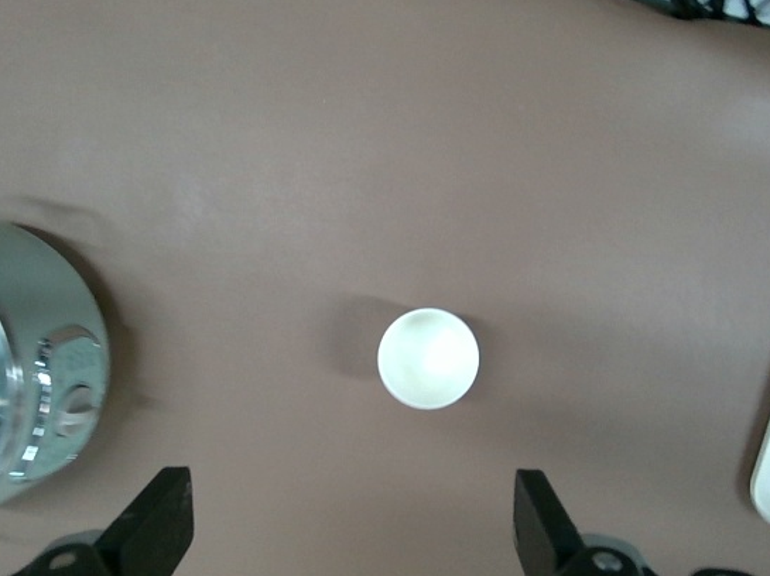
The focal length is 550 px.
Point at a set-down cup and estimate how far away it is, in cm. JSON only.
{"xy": [428, 359], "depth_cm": 44.1}
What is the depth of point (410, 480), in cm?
51.0
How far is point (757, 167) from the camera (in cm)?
49.2
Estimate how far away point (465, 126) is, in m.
0.492
